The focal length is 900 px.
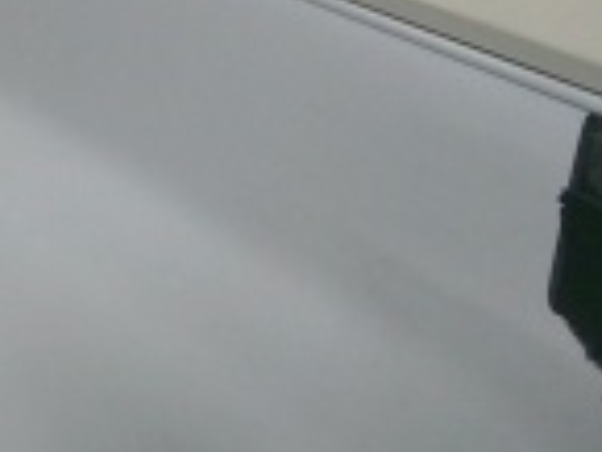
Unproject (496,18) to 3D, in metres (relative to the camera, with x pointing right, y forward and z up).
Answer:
(0.051, 0.248, 0.056)

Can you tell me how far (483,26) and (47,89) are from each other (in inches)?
4.88

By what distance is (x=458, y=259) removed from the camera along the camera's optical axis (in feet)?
0.72

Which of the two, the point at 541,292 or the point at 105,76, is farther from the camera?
the point at 105,76

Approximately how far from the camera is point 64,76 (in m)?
0.26

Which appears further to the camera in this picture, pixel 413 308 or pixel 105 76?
pixel 105 76

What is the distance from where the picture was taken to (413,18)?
26.0 centimetres

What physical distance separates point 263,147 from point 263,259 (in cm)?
3.6

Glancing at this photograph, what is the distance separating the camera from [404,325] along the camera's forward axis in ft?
0.69

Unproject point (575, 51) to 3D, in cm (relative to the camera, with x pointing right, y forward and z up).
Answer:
(6.8, 24.0, 4.5)

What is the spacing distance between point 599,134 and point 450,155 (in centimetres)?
14.6

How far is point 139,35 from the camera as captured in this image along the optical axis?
0.27 m

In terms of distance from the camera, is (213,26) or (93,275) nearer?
(93,275)

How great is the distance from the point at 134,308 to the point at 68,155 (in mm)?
55

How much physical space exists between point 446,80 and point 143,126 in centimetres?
8.4

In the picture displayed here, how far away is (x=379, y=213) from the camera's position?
0.23 meters

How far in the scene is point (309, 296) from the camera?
0.700 ft

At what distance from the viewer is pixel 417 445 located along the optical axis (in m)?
0.19

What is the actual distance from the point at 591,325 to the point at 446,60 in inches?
6.79

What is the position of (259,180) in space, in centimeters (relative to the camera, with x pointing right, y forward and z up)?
(-1.1, 23.5, 1.2)

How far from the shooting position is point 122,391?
0.20 metres
